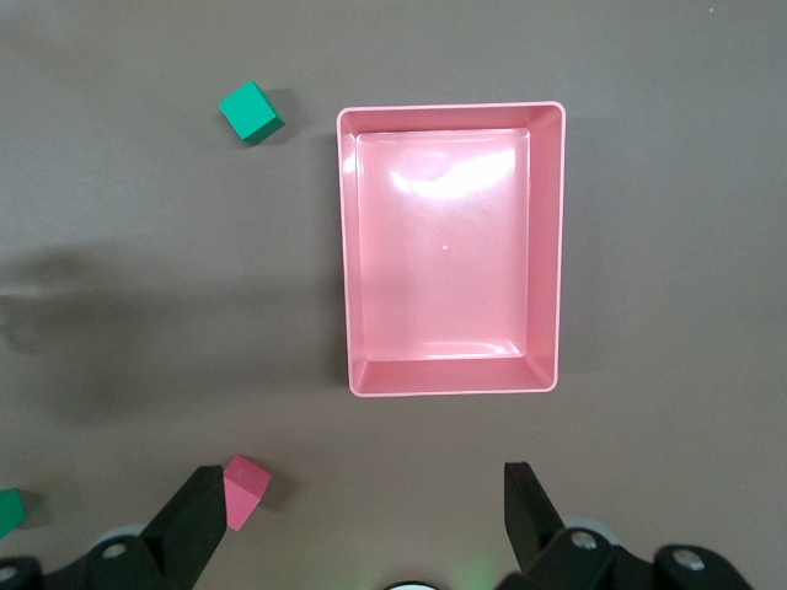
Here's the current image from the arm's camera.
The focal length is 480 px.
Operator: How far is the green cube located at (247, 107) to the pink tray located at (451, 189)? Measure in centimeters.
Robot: Around 26.3 cm
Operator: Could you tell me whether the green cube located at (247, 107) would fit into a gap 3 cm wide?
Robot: No
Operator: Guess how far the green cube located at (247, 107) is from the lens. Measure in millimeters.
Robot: Around 545 mm
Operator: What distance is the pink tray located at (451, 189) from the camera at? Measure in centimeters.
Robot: Around 60.9 cm
